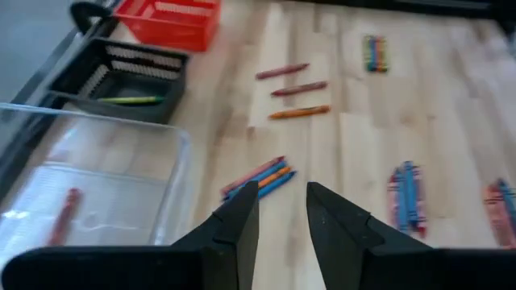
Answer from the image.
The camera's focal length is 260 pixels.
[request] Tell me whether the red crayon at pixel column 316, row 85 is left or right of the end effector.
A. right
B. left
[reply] A
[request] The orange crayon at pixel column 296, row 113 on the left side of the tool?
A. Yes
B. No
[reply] B
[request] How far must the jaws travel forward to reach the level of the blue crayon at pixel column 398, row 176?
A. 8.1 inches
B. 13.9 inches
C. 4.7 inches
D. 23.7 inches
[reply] A
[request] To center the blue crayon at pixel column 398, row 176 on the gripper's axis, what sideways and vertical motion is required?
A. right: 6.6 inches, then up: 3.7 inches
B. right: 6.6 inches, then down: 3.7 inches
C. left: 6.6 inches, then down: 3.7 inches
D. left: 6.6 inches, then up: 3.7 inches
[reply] B
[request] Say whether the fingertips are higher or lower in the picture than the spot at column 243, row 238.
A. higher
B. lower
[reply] A
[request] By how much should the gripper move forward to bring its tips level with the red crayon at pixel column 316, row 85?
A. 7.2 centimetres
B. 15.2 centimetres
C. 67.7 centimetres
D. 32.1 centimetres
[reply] D
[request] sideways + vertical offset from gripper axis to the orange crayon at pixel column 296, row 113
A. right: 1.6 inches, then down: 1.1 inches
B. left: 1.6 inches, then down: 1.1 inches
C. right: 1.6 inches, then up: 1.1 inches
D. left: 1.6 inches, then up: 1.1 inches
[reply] A
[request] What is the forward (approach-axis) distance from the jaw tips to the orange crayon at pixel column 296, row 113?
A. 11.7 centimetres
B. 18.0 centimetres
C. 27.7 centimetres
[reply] C
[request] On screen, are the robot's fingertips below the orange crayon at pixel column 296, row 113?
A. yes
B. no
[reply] A
